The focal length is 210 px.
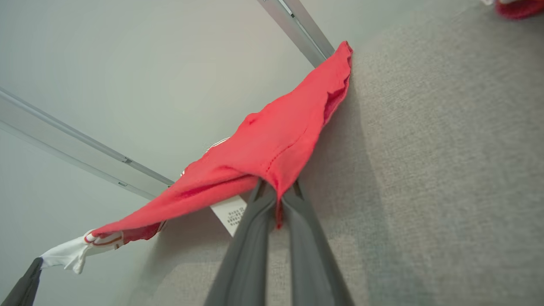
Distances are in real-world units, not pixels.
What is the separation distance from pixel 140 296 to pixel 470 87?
1.616 ft

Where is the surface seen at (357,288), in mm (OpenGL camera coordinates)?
(50, -80, -124)

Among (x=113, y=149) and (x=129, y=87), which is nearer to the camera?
(x=129, y=87)

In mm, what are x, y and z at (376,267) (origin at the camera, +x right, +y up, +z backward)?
(61, -67, -123)

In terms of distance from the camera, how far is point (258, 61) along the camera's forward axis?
0.63 meters

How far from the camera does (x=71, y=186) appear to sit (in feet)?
2.82

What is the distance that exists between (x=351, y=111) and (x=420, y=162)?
9.5 cm

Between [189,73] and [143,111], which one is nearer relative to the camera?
[189,73]

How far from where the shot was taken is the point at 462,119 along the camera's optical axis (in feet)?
0.44

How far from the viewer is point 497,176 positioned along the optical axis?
106 mm

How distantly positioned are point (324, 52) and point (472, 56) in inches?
18.89

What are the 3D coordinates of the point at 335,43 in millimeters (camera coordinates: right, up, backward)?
(172, 297, -568)

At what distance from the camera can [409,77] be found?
192mm

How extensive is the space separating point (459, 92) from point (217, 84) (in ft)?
2.17

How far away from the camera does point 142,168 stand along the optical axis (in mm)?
1078

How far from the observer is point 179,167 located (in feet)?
3.47

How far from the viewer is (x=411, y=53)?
0.689 feet

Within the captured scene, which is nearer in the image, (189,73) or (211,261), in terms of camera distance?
(211,261)

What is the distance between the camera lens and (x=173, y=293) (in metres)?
0.26

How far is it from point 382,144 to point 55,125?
129.9cm

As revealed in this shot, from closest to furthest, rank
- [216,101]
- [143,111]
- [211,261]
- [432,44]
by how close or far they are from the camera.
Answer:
1. [432,44]
2. [211,261]
3. [216,101]
4. [143,111]

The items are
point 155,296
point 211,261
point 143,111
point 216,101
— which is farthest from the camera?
point 143,111

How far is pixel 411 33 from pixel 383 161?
0.17 meters
